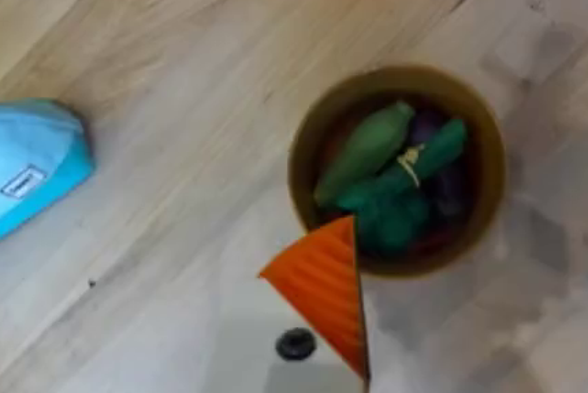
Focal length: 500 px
the dark-green toy vegetable at pixel (x=378, y=137) length: 9cm
width across the dark-green toy vegetable at pixel (x=378, y=137): 3cm
